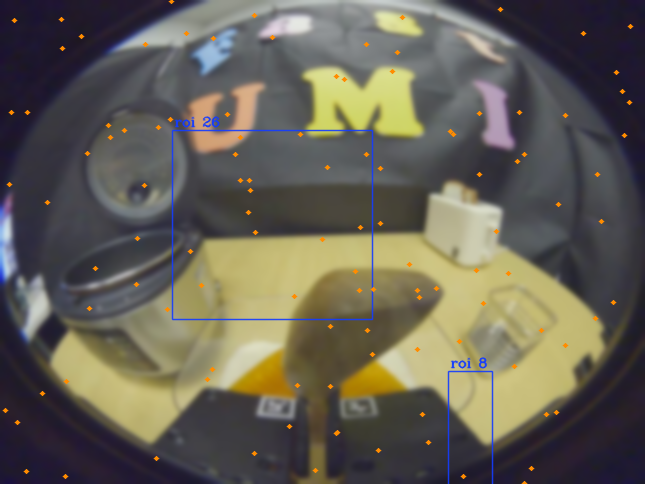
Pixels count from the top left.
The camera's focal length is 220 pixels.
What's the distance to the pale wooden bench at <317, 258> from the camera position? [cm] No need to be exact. 53
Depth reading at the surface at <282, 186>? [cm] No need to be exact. 68
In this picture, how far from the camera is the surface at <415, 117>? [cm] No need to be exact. 52
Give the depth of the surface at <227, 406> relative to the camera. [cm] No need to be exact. 6
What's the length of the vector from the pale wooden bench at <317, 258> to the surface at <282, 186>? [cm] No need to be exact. 31
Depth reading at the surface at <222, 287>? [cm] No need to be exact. 41
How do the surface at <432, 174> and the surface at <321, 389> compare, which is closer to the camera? surface at <321, 389>
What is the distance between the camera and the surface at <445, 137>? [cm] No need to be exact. 52
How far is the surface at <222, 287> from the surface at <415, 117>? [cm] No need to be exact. 73
